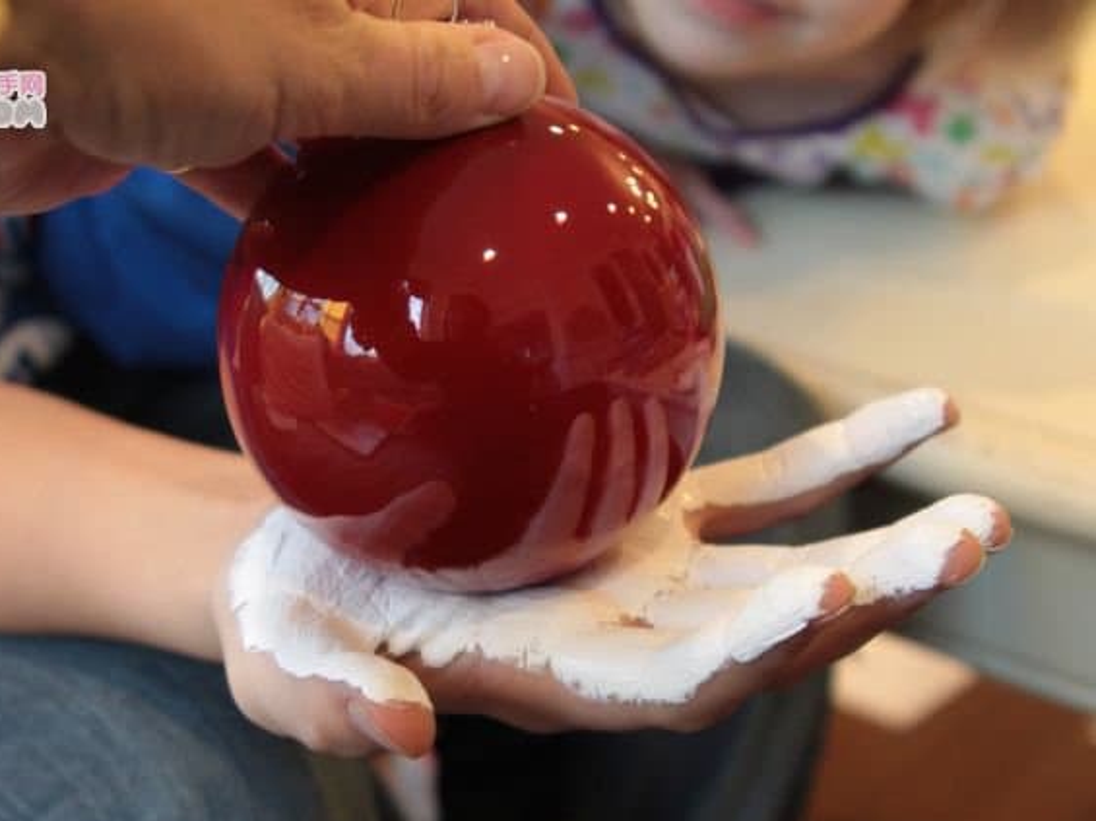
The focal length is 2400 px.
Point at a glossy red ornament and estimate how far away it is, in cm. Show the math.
Pixel: (472, 346)
Endpoints: (224, 381), (716, 311)
Apparent size = √((716 - 224)² + (381 - 311)²) = 497 px
Real size ≈ 9.5 cm
Depth = focal length · real size / apparent size = 2400 · 9.5 / 497 = 45.9 cm
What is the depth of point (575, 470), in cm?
46.4
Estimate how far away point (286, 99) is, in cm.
43.8
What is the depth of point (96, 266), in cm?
65.9
